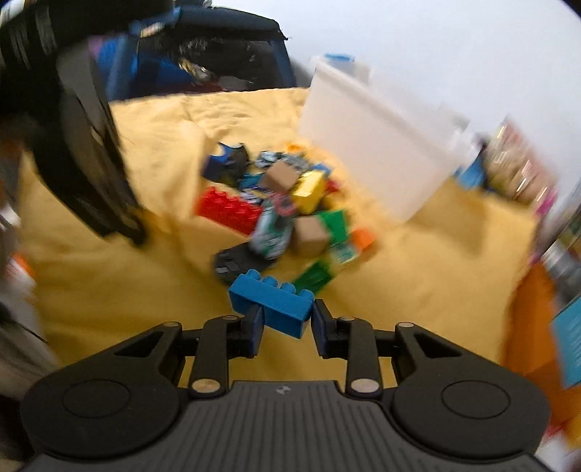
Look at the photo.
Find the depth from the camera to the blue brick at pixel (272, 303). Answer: 0.137 m
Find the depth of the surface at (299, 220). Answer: 0.253 m
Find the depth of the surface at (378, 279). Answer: 0.269 m
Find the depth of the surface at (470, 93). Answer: 0.562 m
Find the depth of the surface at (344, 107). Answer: 0.335 m
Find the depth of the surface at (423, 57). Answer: 0.616 m
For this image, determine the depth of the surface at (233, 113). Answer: 0.395 m
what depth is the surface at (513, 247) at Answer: 0.376 m
